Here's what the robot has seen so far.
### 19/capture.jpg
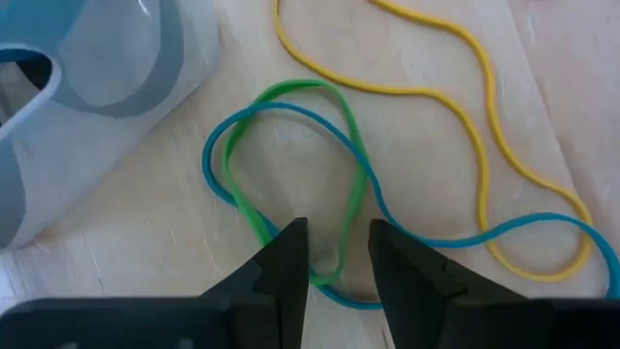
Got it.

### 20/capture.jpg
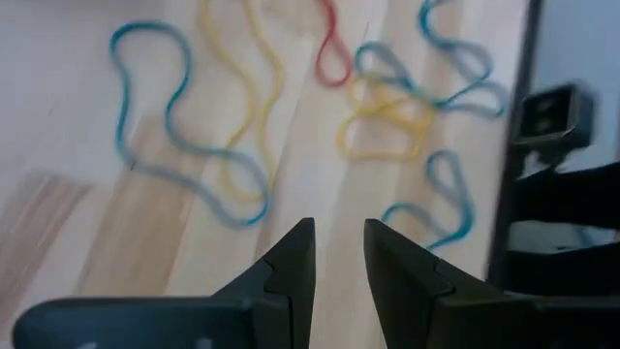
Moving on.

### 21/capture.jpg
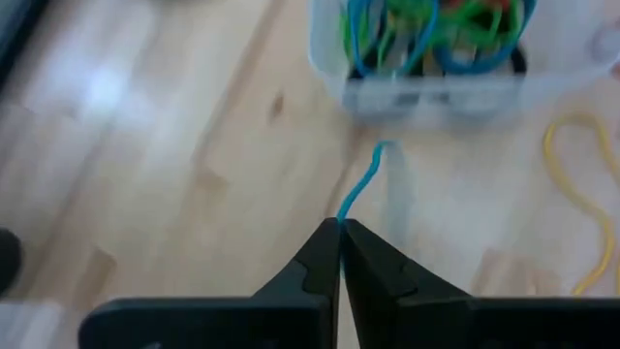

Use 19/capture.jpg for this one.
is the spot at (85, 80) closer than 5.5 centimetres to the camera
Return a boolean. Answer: False
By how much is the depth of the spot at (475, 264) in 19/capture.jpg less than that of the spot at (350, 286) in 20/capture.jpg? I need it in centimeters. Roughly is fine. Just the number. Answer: 11
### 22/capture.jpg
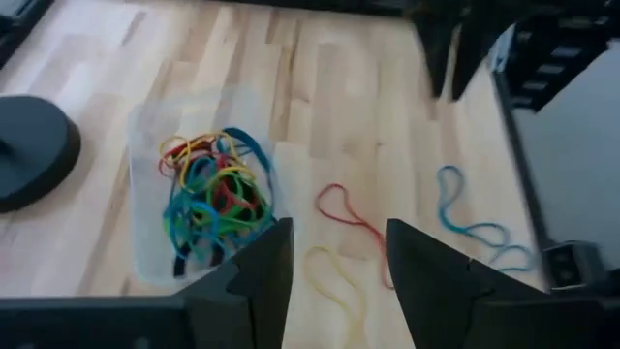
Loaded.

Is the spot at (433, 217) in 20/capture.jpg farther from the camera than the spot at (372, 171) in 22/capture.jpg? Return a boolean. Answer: False
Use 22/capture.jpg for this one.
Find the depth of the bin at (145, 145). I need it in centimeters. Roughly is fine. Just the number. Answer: 40
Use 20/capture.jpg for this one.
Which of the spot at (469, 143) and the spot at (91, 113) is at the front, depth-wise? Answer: spot at (91, 113)
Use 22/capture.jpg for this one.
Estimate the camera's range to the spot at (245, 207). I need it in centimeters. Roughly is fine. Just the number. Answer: 32
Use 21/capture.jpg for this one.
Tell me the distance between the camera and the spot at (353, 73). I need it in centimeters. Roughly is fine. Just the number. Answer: 21
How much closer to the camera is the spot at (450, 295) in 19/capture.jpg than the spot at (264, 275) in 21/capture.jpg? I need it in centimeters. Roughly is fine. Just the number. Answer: 16
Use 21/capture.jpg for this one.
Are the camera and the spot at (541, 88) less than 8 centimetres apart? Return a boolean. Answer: False
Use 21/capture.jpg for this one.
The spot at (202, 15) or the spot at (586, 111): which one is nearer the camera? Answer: spot at (586, 111)
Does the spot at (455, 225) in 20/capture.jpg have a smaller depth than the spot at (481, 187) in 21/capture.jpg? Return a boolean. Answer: False
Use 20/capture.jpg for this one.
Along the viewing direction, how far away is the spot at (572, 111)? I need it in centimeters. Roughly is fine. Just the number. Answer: 23
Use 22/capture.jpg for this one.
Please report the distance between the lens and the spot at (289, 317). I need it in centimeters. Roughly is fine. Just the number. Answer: 31
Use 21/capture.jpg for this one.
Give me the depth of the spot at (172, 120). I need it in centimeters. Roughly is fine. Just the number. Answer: 26
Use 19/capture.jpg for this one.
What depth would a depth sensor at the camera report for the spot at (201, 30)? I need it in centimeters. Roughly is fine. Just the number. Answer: 10
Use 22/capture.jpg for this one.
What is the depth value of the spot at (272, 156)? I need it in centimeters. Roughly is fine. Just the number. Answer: 40
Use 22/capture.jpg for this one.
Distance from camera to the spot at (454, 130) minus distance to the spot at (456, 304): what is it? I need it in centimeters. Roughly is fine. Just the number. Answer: 37
